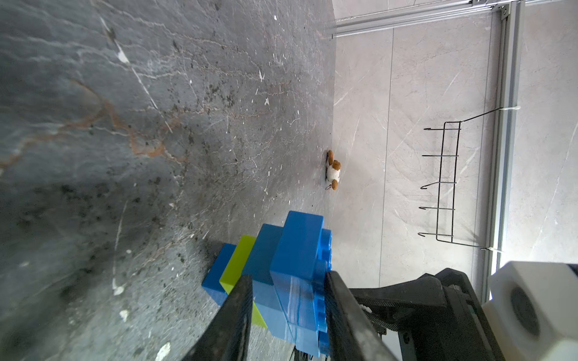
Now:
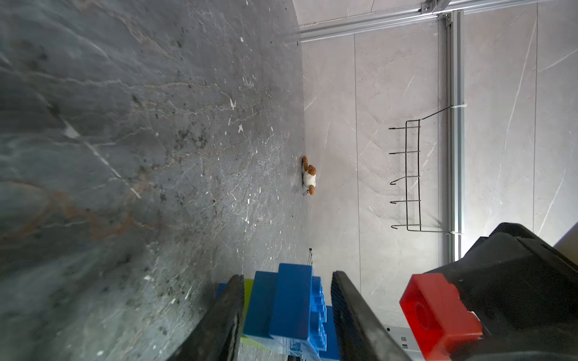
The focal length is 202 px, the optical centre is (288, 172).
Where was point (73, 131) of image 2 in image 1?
[123, 56]
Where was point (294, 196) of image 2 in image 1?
[315, 186]
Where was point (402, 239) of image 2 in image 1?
[430, 249]
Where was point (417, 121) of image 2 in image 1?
[458, 123]
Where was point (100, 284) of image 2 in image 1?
[133, 193]
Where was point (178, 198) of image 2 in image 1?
[204, 145]
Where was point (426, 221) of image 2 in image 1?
[459, 232]
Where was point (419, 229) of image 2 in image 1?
[450, 241]
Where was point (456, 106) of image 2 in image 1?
[506, 109]
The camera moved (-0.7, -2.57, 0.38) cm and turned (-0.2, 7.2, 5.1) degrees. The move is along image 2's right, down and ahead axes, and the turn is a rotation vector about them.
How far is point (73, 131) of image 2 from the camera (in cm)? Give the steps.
Match in image 1: (123, 56)
Lens distortion: small, but non-square pixels can throw off triangulation
Estimated depth: about 7.2 cm
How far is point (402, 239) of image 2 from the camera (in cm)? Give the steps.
Match in image 1: (430, 249)
Lens distortion: small
Corrected for the turn = (430, 249) rotated by (0.2, -7.2, -5.1) degrees = (400, 232)
Shift in y = 232 - 239 = -7 px, too small to triangulate
Estimated depth: about 70.1 cm
